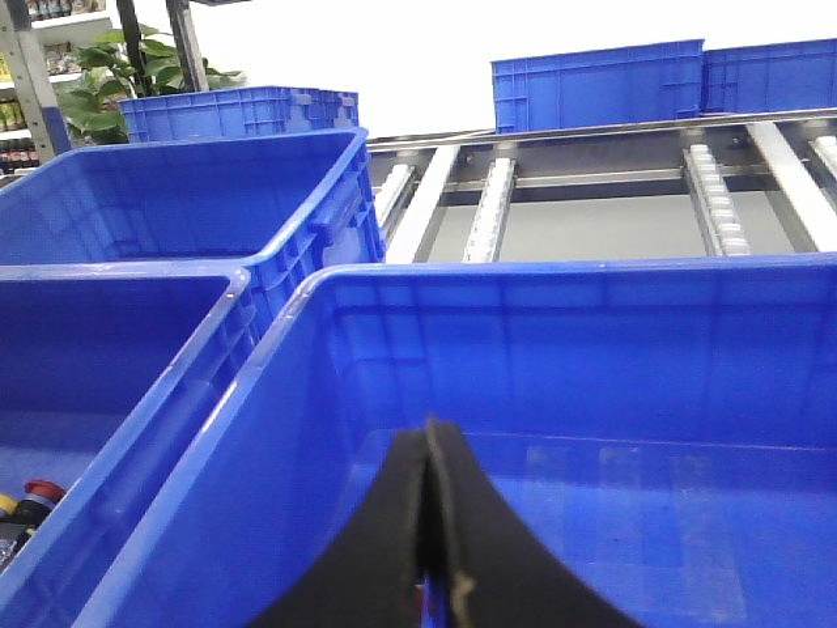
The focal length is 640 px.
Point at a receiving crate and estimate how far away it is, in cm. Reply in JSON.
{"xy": [118, 360], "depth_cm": 57.9}
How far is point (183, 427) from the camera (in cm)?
39.3
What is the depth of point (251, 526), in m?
0.37
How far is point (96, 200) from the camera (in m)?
0.89
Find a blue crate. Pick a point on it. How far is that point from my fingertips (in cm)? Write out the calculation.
Where the fingertips would meet: pixel (430, 475), depth ≈ 11.7 cm
Blue crate: pixel (637, 84), depth ≈ 134.6 cm
Ahead = object depth − fingertip depth = 134.6 − 11.7 = 122.9 cm
Right of the fingertips ≈ 46.0 cm
Down from the fingertips ≈ -47.7 cm
Straight-line distance = √(ahead² + right² + down²) = √(122.9² + 46.0² + (-47.7)²) = 139.6 cm
